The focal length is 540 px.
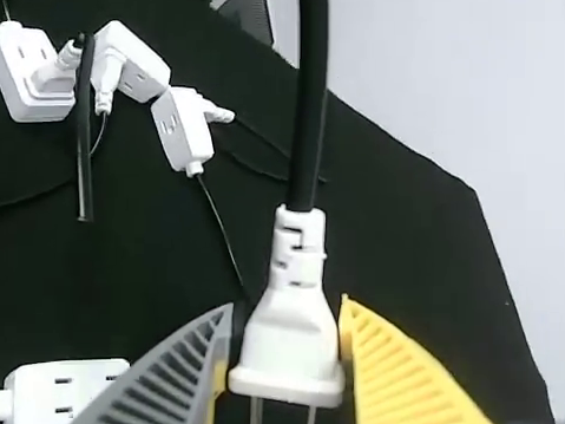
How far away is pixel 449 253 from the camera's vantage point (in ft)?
2.027

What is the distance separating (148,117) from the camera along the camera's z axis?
0.360 metres

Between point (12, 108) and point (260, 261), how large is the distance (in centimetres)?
17.9

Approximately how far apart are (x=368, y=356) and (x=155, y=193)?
25.4cm

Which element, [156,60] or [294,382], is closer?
[294,382]

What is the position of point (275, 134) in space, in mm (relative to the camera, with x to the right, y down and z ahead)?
(-6, -67, 464)

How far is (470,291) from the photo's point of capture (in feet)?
2.012

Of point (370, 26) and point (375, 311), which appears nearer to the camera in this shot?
point (375, 311)

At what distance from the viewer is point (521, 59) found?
835 millimetres

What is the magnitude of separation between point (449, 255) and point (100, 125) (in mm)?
431

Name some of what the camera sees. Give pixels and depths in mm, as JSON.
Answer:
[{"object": "white outlet socket", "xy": [58, 395], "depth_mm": 223}, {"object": "white two-prong plug", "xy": [289, 349], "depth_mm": 111}]

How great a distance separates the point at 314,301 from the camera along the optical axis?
11.0cm

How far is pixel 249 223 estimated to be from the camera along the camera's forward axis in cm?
38.6

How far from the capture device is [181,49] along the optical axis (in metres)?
0.421

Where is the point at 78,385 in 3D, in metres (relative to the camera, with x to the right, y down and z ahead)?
(-0.088, 0.074, 0.230)

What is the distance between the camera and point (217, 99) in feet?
1.396

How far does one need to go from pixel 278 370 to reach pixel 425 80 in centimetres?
91.5
